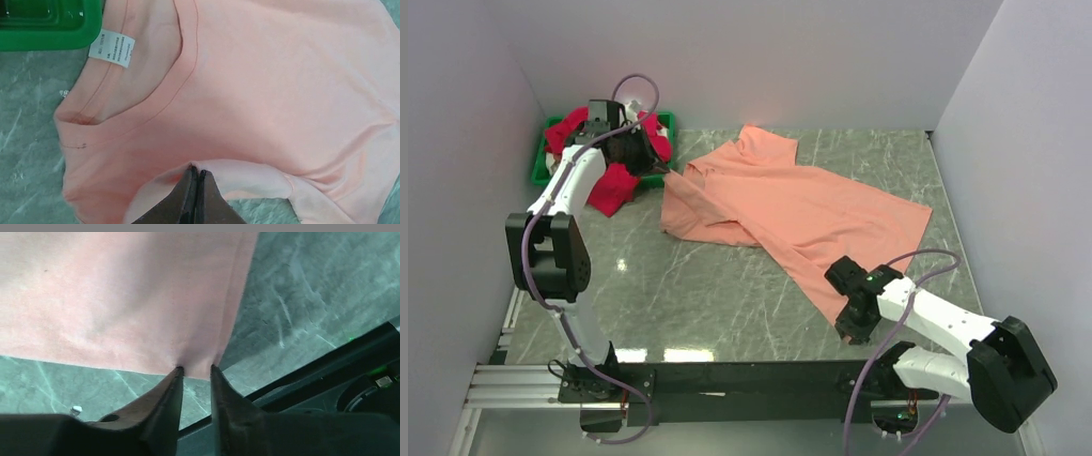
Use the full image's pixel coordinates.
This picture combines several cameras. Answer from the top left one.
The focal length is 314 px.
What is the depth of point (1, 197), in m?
0.24
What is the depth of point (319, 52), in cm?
41.3
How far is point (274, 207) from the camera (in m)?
0.44
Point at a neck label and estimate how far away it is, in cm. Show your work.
Position in the image: (112, 48)
Edge pixels: (107, 61), (115, 32)
Apparent size = √((115 - 107)² + (61 - 32)²) = 30 px
Actual size ≈ 2.5 cm
Depth = focal length × actual size / apparent size = 314 × 2.5 / 30 = 26.2 cm
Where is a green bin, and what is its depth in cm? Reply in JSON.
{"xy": [38, 13], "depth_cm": 22.6}
